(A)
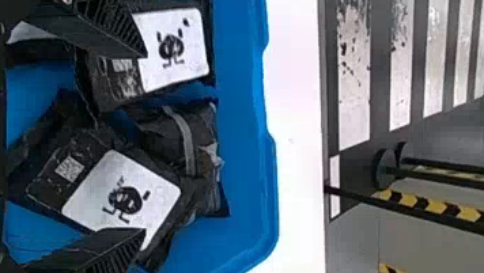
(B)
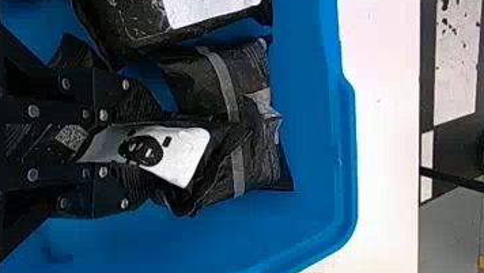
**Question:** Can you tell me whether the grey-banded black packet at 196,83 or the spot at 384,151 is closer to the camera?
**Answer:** The grey-banded black packet at 196,83, by the look of it.

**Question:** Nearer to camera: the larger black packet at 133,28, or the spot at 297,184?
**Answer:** The larger black packet at 133,28 is nearer the lens.

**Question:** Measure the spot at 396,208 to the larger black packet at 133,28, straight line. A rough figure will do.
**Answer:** Looks like 14 inches.

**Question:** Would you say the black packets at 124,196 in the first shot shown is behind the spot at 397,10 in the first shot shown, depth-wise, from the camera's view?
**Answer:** Nope

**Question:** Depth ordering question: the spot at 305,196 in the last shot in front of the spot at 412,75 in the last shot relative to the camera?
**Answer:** Yep

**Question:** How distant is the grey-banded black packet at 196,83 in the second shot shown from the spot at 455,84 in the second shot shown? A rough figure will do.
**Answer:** Estimated: 75 inches.

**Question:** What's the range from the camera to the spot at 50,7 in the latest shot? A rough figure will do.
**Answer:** The depth is 7 inches.

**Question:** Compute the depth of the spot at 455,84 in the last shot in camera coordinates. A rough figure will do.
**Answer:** It's roughly 63 inches from the lens.

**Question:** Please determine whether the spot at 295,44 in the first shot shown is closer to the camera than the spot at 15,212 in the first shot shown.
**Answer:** Nope

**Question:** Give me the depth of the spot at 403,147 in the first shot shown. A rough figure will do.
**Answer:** Its depth is about 97 inches.

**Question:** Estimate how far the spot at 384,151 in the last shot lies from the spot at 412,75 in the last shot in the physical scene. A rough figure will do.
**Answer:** Roughly 4 inches in a straight line.

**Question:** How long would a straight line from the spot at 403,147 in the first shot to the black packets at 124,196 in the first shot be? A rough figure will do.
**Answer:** Around 106 inches.

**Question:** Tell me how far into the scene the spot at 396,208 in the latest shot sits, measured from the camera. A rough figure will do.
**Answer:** Looks like 14 inches.

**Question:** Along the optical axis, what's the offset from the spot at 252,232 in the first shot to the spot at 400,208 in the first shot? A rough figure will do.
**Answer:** Just about 45 inches.

